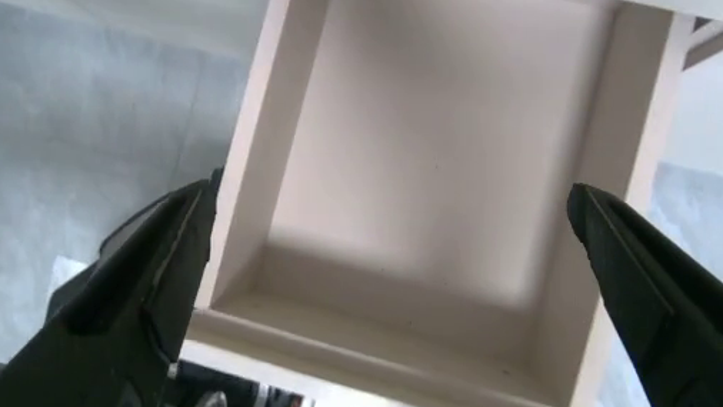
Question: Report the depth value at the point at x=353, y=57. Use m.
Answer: Around 0.496 metres.

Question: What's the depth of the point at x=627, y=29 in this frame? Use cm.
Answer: Around 43.6 centimetres.

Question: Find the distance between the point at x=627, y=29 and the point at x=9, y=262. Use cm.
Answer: Around 111.9 centimetres.

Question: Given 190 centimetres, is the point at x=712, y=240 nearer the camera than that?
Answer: Yep.

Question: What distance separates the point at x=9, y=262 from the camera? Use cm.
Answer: Around 93.5 centimetres.

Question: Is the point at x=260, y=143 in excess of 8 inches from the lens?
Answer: Yep.

